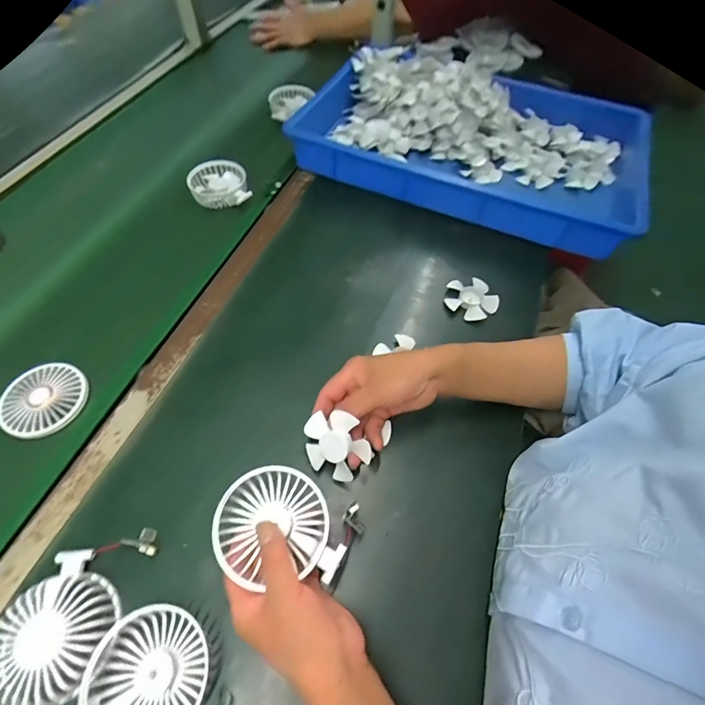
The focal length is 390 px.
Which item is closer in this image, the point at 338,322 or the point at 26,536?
the point at 26,536

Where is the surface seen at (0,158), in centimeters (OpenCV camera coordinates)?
(-61.9, -34.1, 68.1)

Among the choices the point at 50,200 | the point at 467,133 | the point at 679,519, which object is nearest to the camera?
the point at 679,519

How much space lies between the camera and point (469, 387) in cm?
39.7

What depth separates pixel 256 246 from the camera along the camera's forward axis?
1.889 feet

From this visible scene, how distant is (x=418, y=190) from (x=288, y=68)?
0.72 metres

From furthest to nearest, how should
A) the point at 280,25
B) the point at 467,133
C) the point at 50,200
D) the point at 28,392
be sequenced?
the point at 280,25
the point at 467,133
the point at 50,200
the point at 28,392

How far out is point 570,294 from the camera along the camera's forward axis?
1311mm

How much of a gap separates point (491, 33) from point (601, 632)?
1.43 meters

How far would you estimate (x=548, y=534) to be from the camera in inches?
11.46

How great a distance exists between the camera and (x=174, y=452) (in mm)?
430

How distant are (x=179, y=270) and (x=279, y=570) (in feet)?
1.37

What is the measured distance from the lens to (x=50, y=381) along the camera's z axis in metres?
0.45

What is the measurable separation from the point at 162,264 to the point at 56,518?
327 mm

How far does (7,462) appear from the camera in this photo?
15.93 inches

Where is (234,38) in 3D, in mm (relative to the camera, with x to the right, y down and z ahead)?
(-316, -844, 1040)

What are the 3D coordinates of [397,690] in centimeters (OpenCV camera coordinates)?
(3.6, 27.2, 31.2)

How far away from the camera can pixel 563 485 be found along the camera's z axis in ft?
1.03

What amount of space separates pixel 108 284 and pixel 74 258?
0.07 meters

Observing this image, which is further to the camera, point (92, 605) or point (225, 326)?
point (225, 326)

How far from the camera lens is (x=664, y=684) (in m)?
0.19

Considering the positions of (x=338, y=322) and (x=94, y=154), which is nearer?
(x=338, y=322)

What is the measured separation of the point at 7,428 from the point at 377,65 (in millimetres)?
884
